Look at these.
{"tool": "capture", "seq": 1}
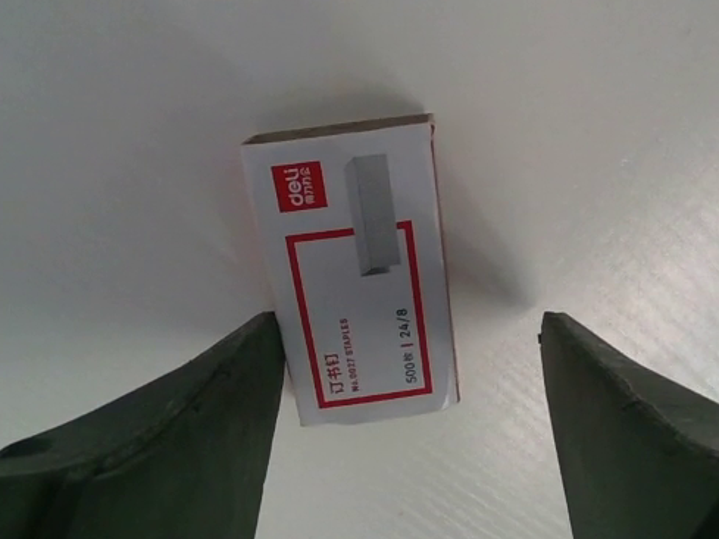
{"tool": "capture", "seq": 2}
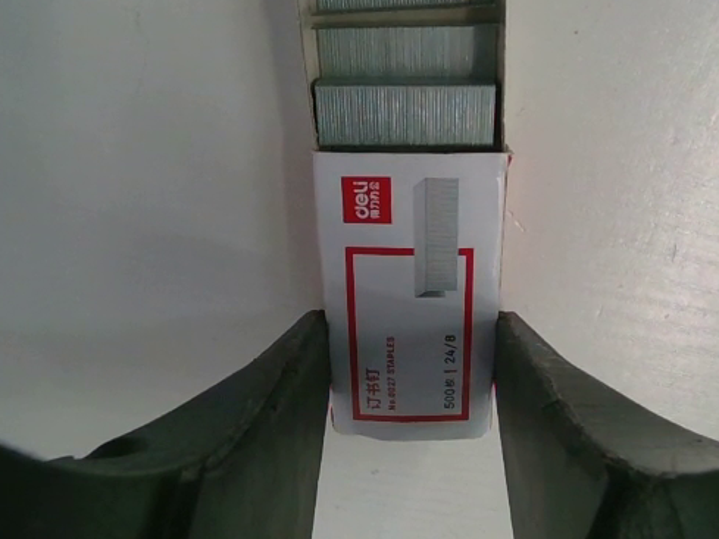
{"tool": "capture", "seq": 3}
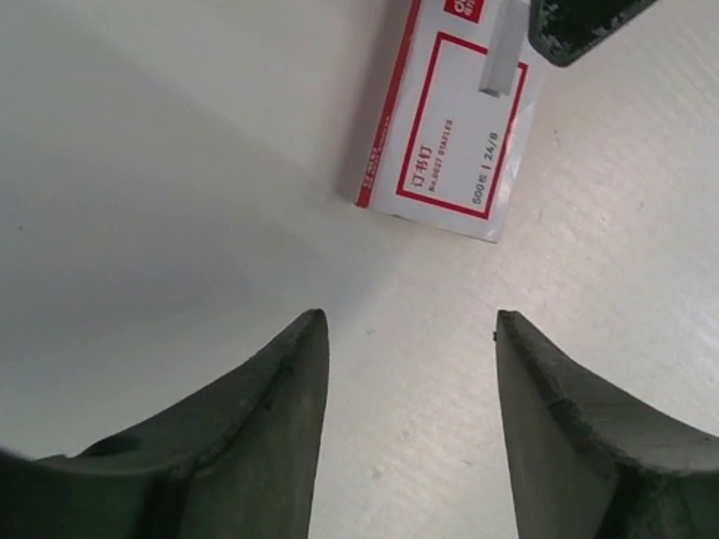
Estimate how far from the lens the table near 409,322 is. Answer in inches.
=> I'd say 7.1 inches.
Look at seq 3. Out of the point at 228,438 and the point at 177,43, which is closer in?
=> The point at 228,438.
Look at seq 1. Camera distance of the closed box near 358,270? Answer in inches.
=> The closed box near 358,270 sits about 5.3 inches away.
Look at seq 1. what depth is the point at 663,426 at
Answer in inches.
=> Approximately 3.0 inches.
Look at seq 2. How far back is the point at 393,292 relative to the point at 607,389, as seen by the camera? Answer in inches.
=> Just about 1.6 inches.
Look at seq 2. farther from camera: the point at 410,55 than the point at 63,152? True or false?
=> false
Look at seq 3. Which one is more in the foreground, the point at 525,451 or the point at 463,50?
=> The point at 525,451 is closer.
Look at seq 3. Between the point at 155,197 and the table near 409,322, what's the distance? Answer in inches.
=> Estimated: 2.9 inches.
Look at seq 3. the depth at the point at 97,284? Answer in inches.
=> 6.3 inches or so.
